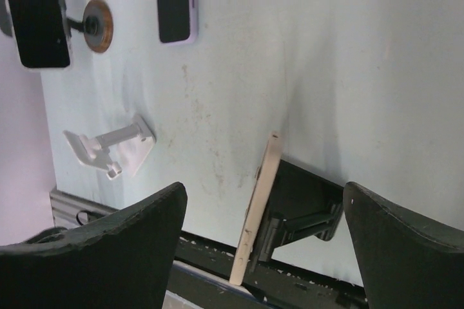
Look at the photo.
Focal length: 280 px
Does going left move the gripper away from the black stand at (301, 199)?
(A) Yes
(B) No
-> A
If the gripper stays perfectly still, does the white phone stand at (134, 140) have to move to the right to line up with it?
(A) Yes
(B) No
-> A
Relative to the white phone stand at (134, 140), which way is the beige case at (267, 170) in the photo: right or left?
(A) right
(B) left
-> A
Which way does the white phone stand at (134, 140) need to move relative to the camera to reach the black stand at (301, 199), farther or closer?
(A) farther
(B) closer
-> B
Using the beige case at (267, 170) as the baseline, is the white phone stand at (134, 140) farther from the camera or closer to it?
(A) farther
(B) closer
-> A
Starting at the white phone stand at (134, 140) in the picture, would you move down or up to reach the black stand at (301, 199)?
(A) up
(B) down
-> B
